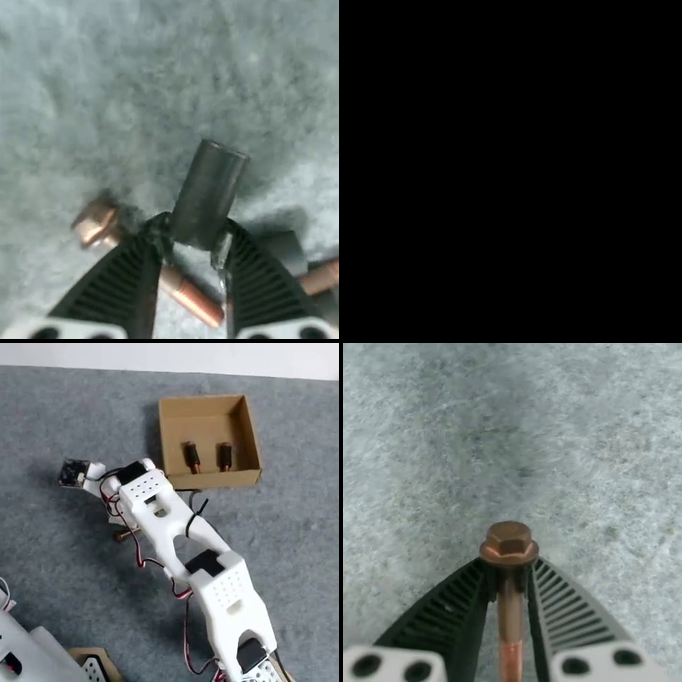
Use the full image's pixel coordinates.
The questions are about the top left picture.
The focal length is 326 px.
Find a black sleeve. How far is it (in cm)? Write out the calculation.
Position in the image: (208, 191)
Edges: (188, 244), (226, 147)
Size in pixels = √((226 − 188)² + (244 − 147)²) = 104 px
Real size ≈ 3.6 cm
Depth = focal length × real size ÷ size in pixels = 326 × 3.6 ÷ 104 = 11.3 cm
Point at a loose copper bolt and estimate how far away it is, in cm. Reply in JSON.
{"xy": [98, 223], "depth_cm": 11.3}
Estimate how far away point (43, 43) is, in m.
0.106
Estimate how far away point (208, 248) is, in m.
0.111
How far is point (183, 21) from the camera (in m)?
0.108
